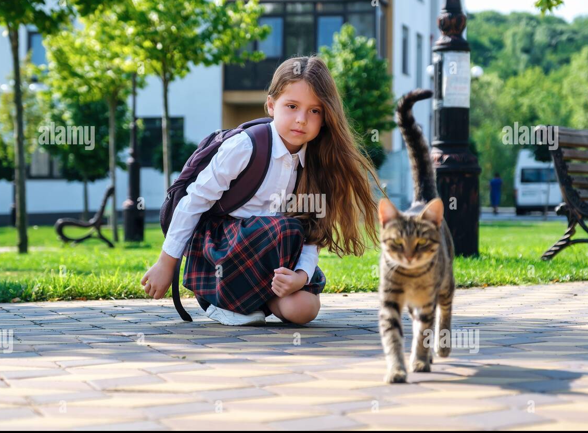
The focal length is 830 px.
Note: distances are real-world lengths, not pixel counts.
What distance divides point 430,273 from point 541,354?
0.84m

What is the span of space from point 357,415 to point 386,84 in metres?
23.9

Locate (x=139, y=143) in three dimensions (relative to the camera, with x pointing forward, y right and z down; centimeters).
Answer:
(3213, -599, -283)

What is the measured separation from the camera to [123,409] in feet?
9.71

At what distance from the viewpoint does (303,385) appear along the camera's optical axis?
11.1ft

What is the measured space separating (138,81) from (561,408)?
61.9ft

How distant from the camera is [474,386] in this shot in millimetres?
3321

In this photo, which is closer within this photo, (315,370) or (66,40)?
(315,370)

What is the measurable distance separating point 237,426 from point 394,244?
4.01 ft

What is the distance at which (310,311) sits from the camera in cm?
507

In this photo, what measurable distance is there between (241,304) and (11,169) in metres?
25.6

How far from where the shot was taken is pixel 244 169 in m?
5.03

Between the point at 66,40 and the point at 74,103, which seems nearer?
the point at 66,40

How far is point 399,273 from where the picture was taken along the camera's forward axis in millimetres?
3657

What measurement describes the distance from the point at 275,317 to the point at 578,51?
217 ft

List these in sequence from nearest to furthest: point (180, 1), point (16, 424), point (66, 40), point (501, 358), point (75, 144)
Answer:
point (16, 424), point (501, 358), point (180, 1), point (66, 40), point (75, 144)

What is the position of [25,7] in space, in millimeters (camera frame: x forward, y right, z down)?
(10389, -3356, -2610)

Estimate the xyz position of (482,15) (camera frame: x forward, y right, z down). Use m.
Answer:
(77.70, 17.70, -18.84)

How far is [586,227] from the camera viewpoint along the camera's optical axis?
8.90 metres

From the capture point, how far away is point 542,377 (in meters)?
3.49

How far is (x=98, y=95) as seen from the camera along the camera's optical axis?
19.8 metres

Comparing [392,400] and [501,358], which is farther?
[501,358]

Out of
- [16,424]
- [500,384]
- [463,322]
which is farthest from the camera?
[463,322]
